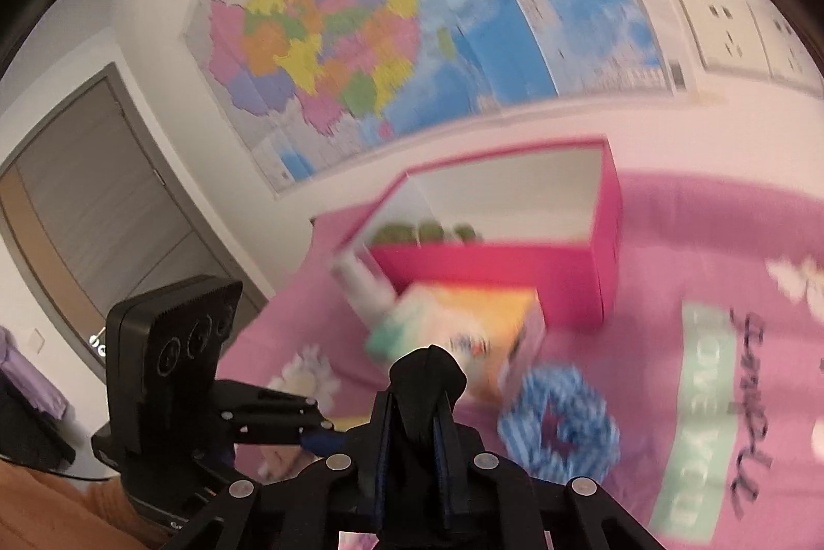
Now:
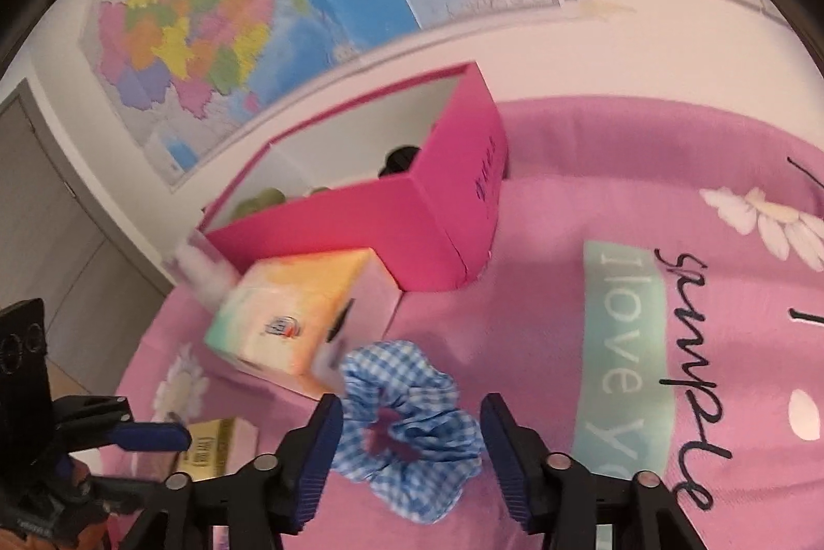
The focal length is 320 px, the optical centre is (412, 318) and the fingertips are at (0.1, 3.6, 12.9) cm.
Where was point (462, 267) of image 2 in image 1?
[602, 313]
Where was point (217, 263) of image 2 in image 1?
[379, 279]
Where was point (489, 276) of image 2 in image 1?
[614, 319]
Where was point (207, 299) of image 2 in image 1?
[367, 310]
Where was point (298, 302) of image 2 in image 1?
[480, 326]
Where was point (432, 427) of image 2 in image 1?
[588, 431]
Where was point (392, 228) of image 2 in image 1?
[555, 278]
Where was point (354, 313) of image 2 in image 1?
[524, 341]
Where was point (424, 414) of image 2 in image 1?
[583, 421]
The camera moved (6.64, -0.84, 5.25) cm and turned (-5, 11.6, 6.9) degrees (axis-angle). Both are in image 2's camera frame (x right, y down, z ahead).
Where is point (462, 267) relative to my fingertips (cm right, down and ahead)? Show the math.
Match in image 1: (602, 313)
Lens distortion: too large to triangulate
Depth ≈ 18.3 cm
Right of the camera = (x - centre x) * depth / focal length = (462 - 412) * 18.3 / 320 = 2.9 cm
Down from the camera = (y - centre y) * depth / focal length = (267 - 318) * 18.3 / 320 = -2.9 cm
Offset = (right, down, depth) - fingertips = (2.9, -2.9, 18.3) - (0.1, 3.6, 12.9) = (2.8, -6.5, 5.4) cm
Is that point where the fingertips would close? no
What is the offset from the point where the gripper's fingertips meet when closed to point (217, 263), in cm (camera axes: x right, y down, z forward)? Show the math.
Match in image 1: (379, 279)
Lens distortion: too large to triangulate
Depth ≈ 22.1 cm
Right of the camera ≈ -15.8 cm
Down from the camera ≈ -4.5 cm
Offset = (right, down, depth) - fingertips = (-15.8, -4.5, 22.1) - (0.1, 3.6, 12.9) = (-15.9, -8.1, 9.2) cm
Is that point where the fingertips would close? no
